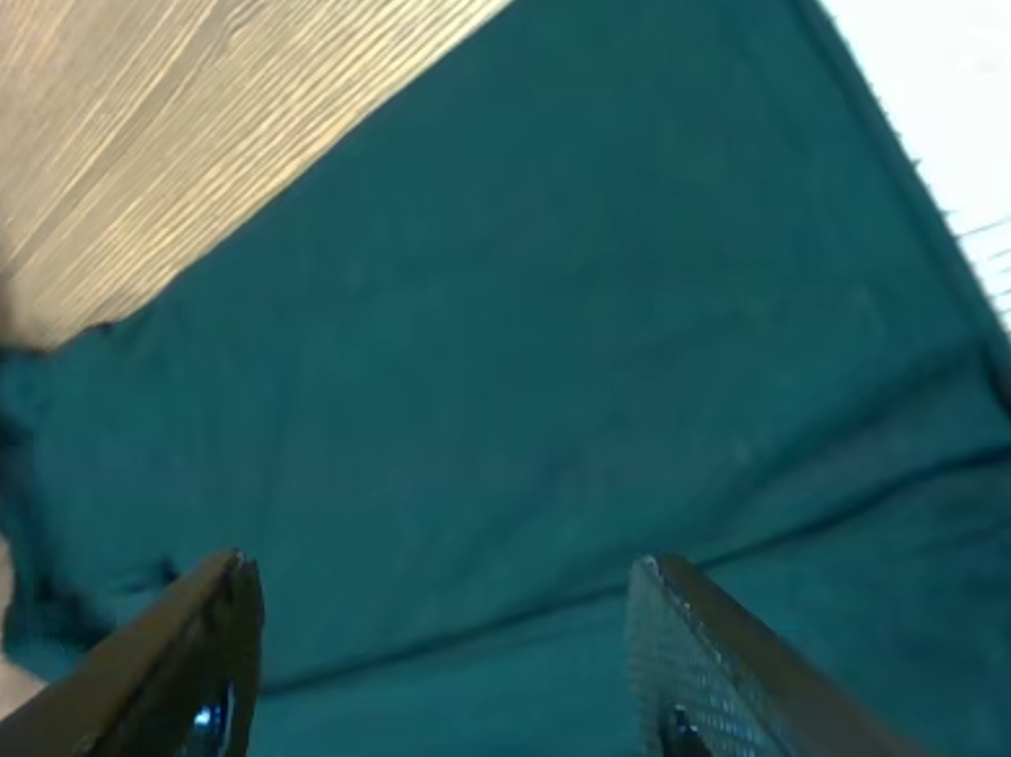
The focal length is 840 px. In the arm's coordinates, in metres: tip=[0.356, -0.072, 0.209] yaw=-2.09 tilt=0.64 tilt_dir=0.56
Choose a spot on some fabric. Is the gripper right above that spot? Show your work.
Fabric: at (589, 333)
Going straight down, the gripper lands at: (810, 316)
Offset right in the picture: about -0.079 m
Offset up in the picture: about -0.014 m
Picture right, in the arm's axes = (cos(yaw), sin(yaw)) = (cos(-2.09), sin(-2.09)) = (-0.496, -0.868)
Picture up, in the arm's axes = (-sin(yaw), cos(yaw)) = (0.868, -0.496)
Move = offset right * picture right + offset up * picture up = -0.079 * (-0.496, -0.868) + (-0.014) * (0.868, -0.496) = (0.027, 0.076) m
Target = tip + move = (0.356, -0.072) + (0.027, 0.076) = (0.383, 0.004) m
Distance to move = sqrt(0.027^2 + 0.076^2) = 0.081 m
Lined up (within 0.02 m)? 0.081 >= 0.02, so no
